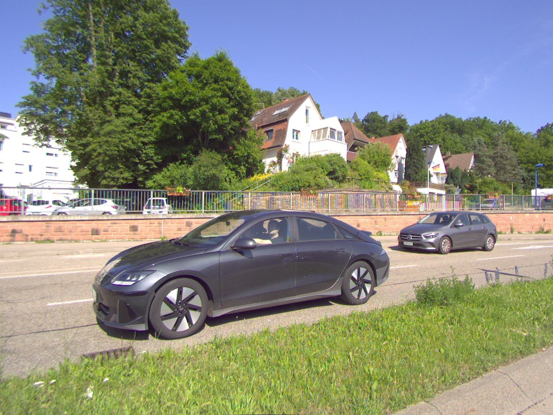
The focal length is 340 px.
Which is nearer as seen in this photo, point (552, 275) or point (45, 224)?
point (552, 275)

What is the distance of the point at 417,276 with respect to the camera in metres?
7.69

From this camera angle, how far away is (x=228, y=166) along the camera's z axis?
29.5 metres

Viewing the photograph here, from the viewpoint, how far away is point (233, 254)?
4310 millimetres

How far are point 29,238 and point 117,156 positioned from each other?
14897 mm

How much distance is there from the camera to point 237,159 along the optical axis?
30.2 m

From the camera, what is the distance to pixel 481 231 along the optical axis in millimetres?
13921

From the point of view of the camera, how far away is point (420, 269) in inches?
343

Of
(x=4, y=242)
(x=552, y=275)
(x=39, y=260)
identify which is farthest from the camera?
(x=4, y=242)

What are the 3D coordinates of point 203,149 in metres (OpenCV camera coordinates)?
(-6.31, -4.77, 29.19)

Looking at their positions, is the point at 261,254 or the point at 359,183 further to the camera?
the point at 359,183

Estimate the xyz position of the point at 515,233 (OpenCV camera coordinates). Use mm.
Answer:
(14181, 1483, 20611)

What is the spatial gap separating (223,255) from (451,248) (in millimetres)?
11893

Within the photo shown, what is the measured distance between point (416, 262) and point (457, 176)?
5947 centimetres

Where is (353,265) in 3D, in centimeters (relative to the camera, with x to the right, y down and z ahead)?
(125, 91, 555)

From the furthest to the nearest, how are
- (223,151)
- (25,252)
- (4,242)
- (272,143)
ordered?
1. (272,143)
2. (223,151)
3. (4,242)
4. (25,252)

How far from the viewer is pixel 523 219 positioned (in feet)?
81.9

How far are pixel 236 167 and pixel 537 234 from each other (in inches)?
861

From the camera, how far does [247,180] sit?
89.1 ft

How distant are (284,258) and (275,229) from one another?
81cm

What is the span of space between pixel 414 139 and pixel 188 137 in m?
45.5

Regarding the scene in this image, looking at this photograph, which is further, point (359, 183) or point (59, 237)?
point (359, 183)

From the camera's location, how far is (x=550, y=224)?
87.7 ft
